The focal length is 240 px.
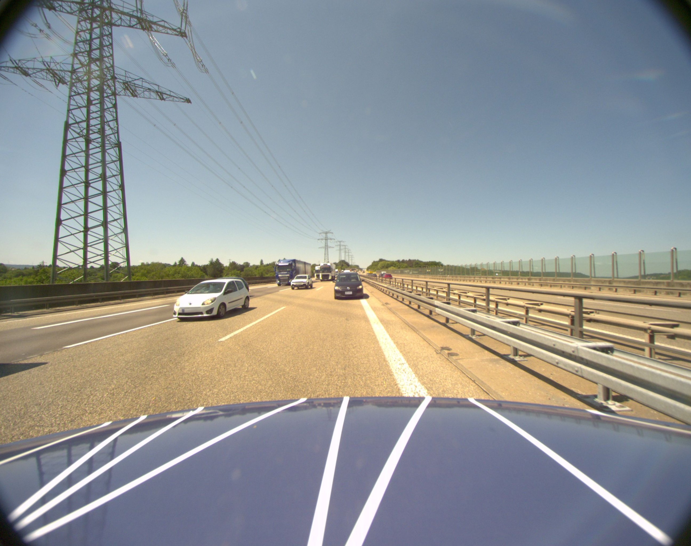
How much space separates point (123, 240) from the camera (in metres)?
42.7

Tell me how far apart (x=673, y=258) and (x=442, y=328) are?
969 inches

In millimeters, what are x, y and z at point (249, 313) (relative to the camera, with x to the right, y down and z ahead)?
(-4503, 1723, 11183)

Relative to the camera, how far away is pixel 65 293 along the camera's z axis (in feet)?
46.6

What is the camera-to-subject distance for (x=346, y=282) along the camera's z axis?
640 inches

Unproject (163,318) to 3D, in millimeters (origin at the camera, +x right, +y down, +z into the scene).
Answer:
(-7894, 1827, 10467)

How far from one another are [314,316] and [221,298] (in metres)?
3.62

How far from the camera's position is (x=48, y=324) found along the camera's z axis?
383 inches

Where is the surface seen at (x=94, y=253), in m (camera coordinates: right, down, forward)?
(-38.60, -3.36, 37.12)

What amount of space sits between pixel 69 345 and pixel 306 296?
12.6 meters

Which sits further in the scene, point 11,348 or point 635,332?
point 11,348

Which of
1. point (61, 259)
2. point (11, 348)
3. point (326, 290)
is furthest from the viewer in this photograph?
point (61, 259)

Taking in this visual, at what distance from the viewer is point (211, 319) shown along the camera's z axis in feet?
28.5

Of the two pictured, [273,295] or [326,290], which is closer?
[273,295]

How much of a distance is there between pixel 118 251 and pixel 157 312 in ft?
133

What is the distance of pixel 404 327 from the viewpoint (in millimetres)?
7242

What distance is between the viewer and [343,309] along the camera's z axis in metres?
11.1

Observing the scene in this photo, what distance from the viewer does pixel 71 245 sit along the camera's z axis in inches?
1429

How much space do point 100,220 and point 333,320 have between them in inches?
2160

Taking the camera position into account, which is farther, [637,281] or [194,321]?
[637,281]

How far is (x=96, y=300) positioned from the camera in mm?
15901

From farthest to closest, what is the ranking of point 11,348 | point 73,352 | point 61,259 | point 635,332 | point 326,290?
point 61,259 → point 326,290 → point 11,348 → point 73,352 → point 635,332

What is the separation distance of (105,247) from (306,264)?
101 ft
